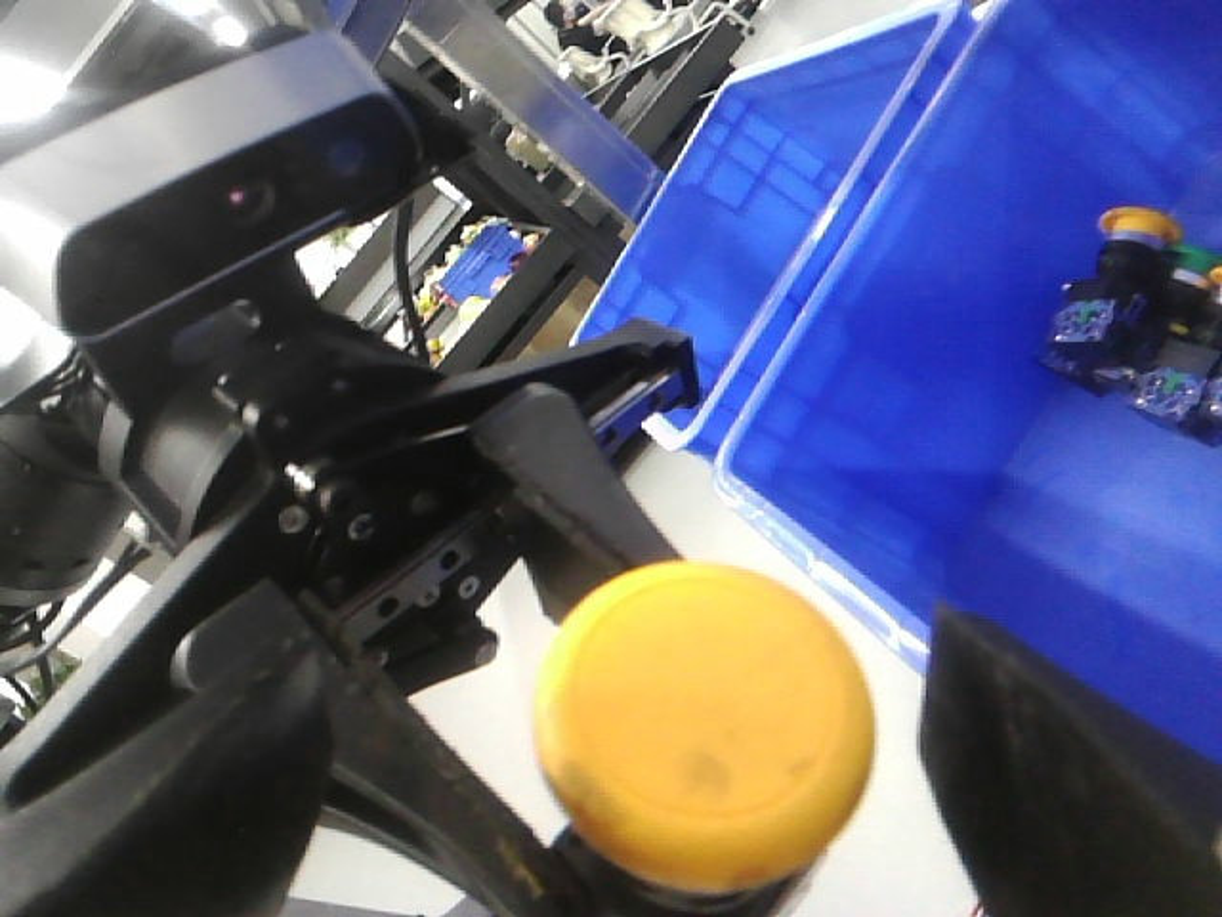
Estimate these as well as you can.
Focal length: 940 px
- If the yellow button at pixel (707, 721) were picked up and set down at the blue bin at pixel (923, 467), which way would it have moved across the image: left or right?
(A) left
(B) right
- (B)
- If the robot picked up the blue bin at pixel (923, 467) and carried it over to the yellow button, would it move up or down in the image?
(A) up
(B) down
- (B)
- Suppose the fingers open to 0.09 m. Is the yellow button too wide to slip between them?
(A) No
(B) Yes
- (A)
